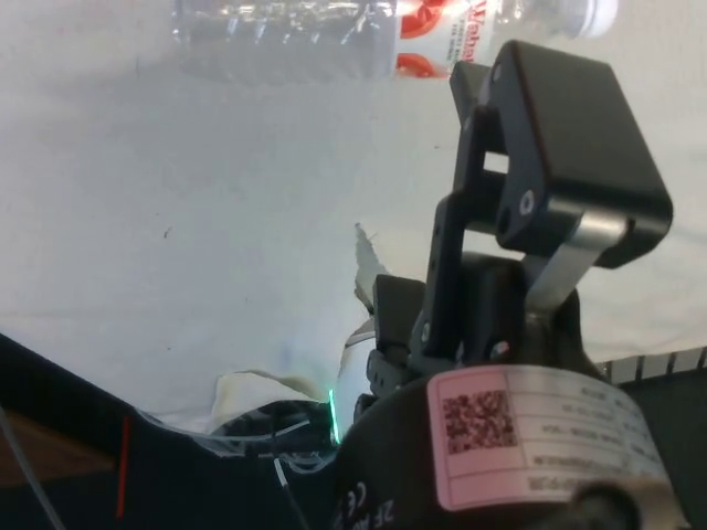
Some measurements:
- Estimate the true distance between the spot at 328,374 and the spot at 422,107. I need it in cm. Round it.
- 37 centimeters
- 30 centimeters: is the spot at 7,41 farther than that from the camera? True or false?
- true
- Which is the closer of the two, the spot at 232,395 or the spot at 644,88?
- the spot at 644,88
